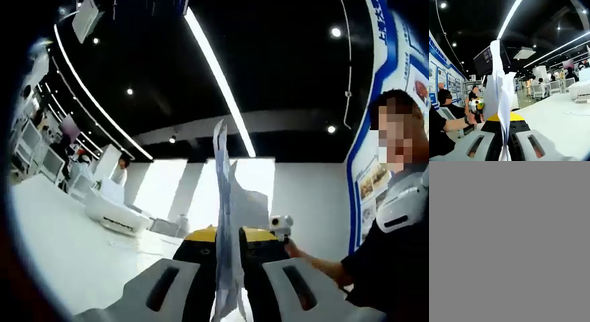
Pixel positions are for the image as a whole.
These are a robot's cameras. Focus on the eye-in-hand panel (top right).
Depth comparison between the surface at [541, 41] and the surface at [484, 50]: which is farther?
the surface at [541, 41]

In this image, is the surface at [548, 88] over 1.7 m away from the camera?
yes

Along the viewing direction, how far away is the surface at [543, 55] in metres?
4.24 m

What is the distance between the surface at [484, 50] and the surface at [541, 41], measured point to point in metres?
3.16 m

